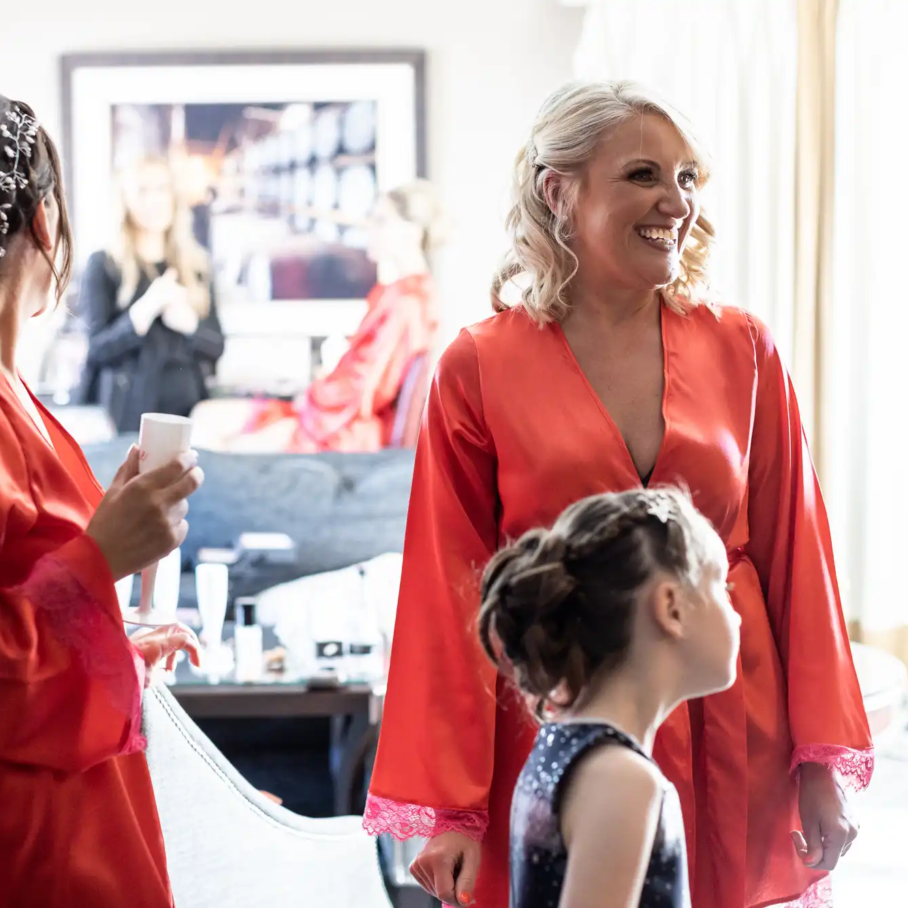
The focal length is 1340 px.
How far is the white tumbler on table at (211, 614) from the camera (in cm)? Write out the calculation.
Opposite edges: (212, 562), (212, 680)
Actual size ≈ 27.3 cm
Size in the image = 680 − 562 = 118 px
Depth = focal length × actual size ÷ size in the image = 1340 × 27.3 ÷ 118 = 310.0 cm
